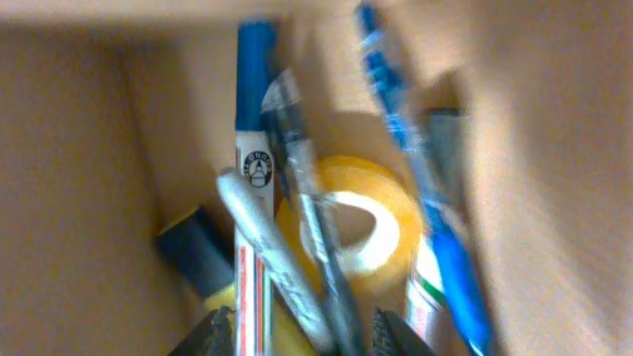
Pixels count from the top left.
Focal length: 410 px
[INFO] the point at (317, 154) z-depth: 0.17m
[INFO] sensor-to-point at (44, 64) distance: 0.12m
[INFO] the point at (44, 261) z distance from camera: 0.11m
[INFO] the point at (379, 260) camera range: 0.17m
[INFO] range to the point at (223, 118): 0.16m
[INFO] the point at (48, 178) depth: 0.11m
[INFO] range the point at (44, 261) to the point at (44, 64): 0.06m
